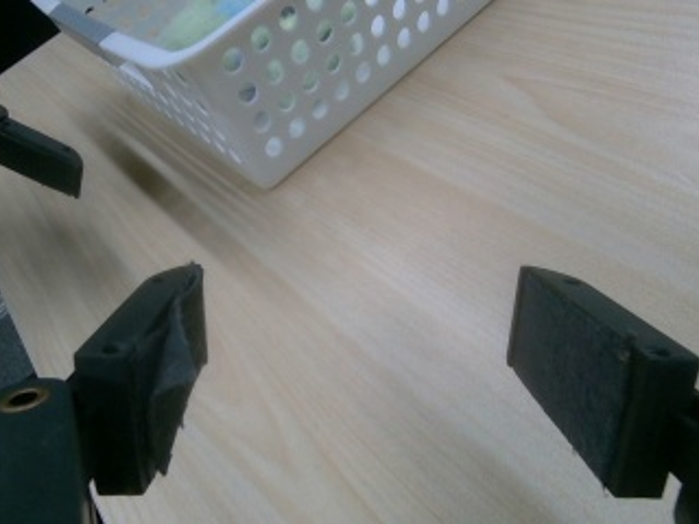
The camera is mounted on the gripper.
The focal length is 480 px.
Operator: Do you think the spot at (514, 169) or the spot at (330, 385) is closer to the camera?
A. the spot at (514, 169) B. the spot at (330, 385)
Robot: B
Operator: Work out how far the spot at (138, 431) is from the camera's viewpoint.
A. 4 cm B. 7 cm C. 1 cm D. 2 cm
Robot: B
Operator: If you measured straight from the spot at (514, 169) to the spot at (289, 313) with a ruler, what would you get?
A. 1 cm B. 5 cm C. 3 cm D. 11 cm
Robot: D
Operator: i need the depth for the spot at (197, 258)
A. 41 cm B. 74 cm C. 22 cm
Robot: C
